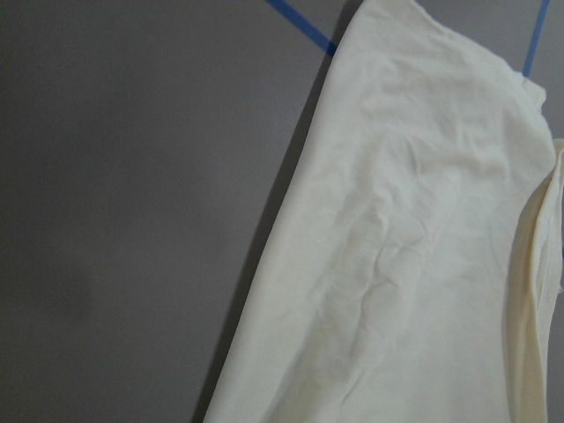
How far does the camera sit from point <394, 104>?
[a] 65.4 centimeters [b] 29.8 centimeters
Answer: [b]
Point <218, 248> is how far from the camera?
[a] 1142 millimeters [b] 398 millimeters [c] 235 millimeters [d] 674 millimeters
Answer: [c]
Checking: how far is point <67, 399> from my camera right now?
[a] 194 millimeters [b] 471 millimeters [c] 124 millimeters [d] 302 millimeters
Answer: [a]
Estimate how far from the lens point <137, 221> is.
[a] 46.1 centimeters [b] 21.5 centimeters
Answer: [b]
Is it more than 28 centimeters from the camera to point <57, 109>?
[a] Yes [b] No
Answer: [b]
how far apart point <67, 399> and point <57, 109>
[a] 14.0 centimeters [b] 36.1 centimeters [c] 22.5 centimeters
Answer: [a]
